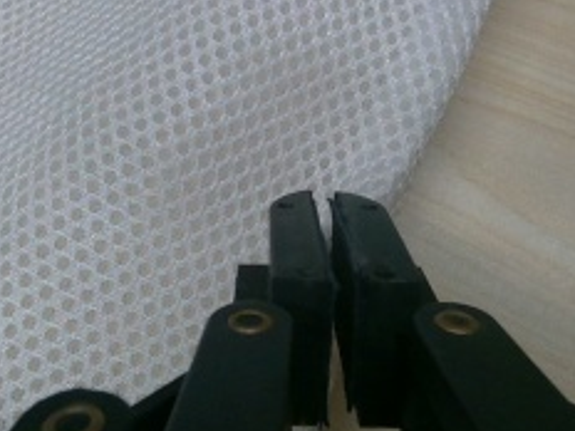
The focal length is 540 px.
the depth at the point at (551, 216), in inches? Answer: about 5.4 in
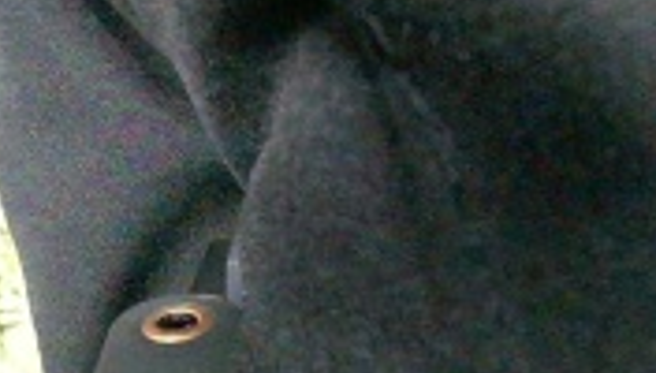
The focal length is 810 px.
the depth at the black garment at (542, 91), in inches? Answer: about 2.0 in
